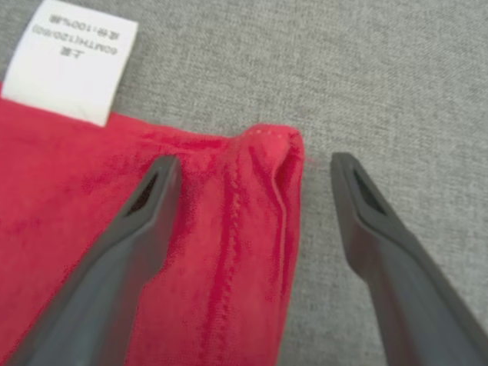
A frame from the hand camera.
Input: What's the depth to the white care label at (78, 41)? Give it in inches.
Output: It's roughly 4.1 inches from the lens.
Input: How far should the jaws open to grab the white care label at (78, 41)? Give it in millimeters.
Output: Roughly 28 millimeters.
